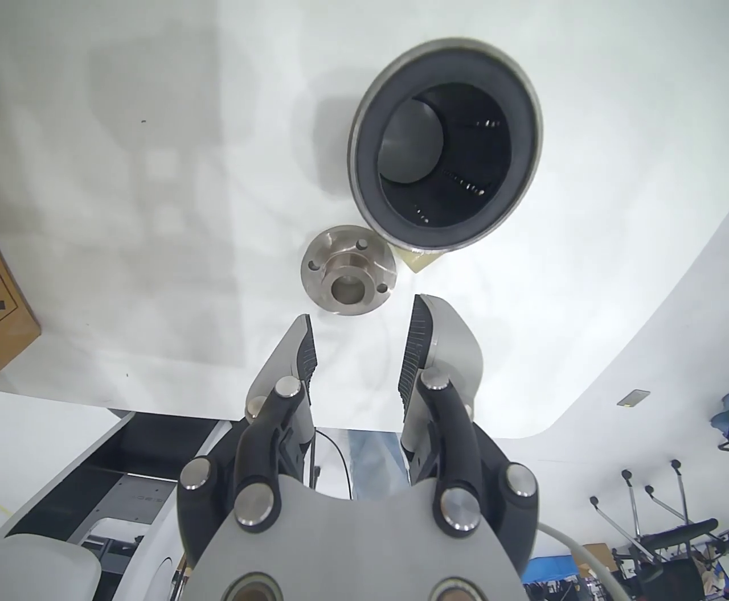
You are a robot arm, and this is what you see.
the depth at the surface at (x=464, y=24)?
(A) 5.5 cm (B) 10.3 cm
B
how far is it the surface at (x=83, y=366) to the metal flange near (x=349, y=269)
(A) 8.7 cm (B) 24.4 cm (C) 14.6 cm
B
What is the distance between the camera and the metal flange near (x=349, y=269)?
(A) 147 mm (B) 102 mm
A
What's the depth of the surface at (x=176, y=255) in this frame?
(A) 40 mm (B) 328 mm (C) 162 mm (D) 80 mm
C
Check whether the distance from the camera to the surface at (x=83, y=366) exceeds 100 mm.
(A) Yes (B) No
A
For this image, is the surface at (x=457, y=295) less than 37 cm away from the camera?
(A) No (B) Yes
B
